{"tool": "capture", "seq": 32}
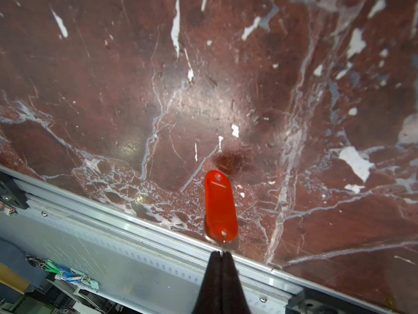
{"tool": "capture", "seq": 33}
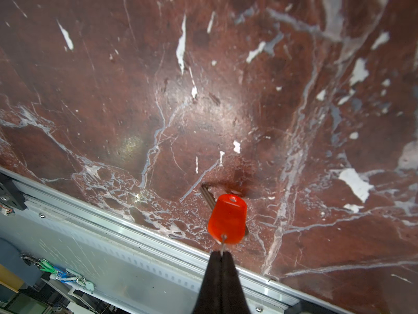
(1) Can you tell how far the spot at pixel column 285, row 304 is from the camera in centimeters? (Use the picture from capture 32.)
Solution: 23.6 centimetres.
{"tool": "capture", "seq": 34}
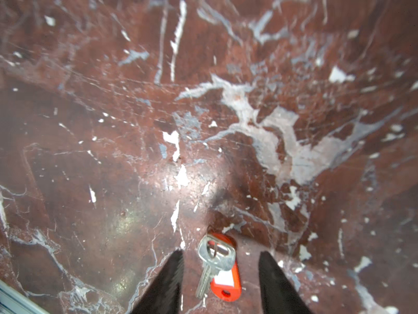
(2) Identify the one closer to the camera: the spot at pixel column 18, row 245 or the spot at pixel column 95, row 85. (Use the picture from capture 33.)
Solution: I'd say the spot at pixel column 95, row 85.
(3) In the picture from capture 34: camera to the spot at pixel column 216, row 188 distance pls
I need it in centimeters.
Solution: Its depth is about 10.7 centimetres.
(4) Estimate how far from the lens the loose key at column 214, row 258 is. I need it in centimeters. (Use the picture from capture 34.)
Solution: Roughly 11.4 centimetres.
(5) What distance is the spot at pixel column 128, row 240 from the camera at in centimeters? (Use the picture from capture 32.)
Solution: Estimated at 26.4 centimetres.
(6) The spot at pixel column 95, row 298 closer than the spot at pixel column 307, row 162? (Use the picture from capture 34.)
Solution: nope
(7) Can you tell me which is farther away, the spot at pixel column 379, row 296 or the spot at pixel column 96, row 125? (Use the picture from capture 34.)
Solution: The spot at pixel column 96, row 125 is the more distant one.
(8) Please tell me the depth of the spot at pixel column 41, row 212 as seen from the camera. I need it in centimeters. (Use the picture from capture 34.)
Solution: I'd estimate 17.6 centimetres.
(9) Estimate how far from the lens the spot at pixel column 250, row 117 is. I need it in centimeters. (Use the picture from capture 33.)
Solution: It's about 9.9 centimetres away.
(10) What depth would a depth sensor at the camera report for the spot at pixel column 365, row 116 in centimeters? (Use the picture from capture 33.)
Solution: Approximately 8.0 centimetres.
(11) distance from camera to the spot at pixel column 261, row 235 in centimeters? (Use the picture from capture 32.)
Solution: I'd estimate 16.8 centimetres.
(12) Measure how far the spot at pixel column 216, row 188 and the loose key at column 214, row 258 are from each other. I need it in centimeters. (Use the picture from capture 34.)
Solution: About 4.4 centimetres, straight-line.
